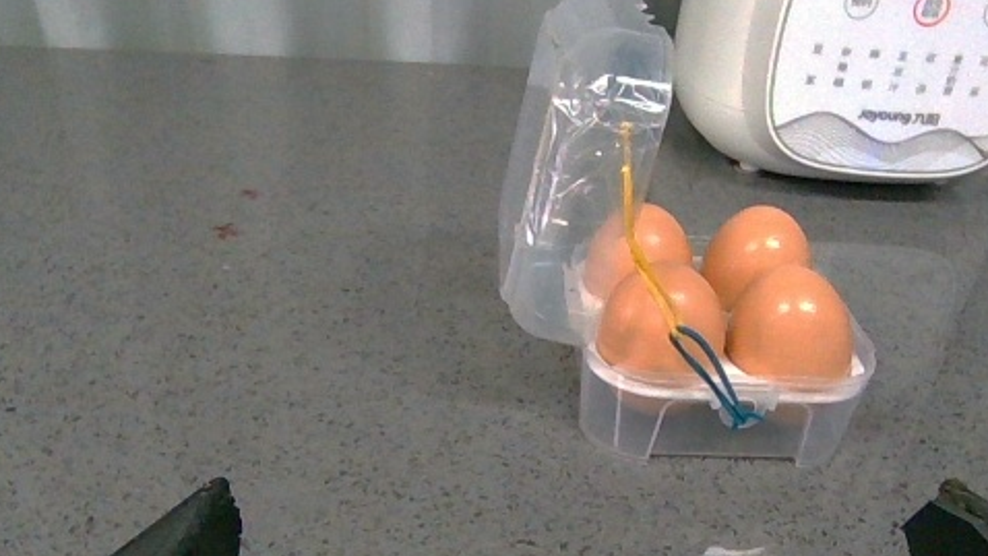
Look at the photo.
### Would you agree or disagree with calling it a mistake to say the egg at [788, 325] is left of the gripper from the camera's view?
agree

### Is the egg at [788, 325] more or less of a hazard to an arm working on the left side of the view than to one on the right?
less

